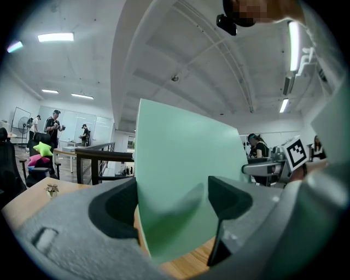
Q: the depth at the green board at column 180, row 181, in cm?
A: 9.0 centimetres
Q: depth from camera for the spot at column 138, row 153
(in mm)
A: 85 millimetres
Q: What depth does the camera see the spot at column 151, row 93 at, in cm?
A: 367.6 centimetres
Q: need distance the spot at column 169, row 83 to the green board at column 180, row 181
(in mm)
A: 3742 millimetres
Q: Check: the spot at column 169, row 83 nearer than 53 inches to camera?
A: No
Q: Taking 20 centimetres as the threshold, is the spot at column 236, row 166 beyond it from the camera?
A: No
